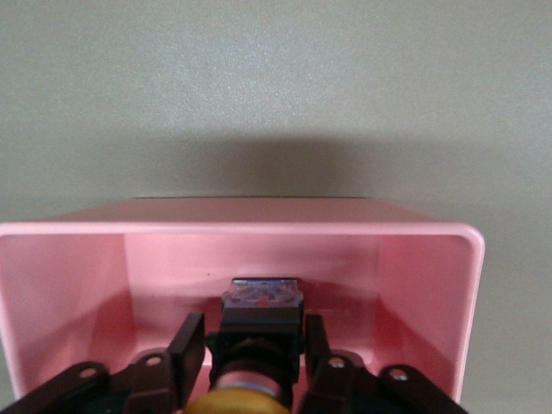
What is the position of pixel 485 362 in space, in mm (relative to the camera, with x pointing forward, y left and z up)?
(187, -116, -86)

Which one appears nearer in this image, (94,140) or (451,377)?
(451,377)

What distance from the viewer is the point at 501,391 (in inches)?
7.52

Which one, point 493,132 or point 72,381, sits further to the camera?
point 493,132

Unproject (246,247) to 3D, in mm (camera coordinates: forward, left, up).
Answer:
(171, 15, -20)

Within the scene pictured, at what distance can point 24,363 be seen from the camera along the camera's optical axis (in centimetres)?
10.9

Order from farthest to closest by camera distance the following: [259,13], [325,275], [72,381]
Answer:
1. [325,275]
2. [259,13]
3. [72,381]

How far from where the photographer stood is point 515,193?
0.543ft

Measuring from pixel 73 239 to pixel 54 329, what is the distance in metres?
0.03

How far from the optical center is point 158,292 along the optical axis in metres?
0.18

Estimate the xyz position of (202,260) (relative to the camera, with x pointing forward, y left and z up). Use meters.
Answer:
(0.173, 0.037, -0.027)

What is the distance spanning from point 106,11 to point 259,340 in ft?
0.51

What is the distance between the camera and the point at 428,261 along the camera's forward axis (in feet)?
0.41

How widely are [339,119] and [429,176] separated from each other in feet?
0.17

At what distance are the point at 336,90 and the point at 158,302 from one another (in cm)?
13.7

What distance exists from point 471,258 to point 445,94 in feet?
0.29

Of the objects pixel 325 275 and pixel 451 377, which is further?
pixel 325 275

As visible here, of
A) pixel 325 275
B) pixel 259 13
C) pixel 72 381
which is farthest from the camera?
pixel 325 275

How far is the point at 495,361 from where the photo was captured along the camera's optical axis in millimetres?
187

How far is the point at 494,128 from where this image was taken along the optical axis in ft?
0.52

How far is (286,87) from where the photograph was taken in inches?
6.12

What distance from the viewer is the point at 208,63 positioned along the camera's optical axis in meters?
0.15

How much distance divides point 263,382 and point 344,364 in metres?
0.03
